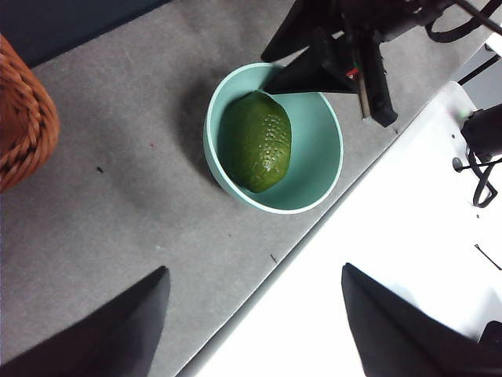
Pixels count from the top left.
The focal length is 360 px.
- The brown wicker basket at (28, 115) sits on which side of the fingers, left or right?
- left
- From the fingertips, how far forward (along the gripper axis) is the brown wicker basket at (28, 115) in cm?
- around 9 centimeters
- In the tool frame, what's the up-or-down component of the offset to the brown wicker basket at (28, 115) from the tool axis in cm?
- up: 4 centimeters
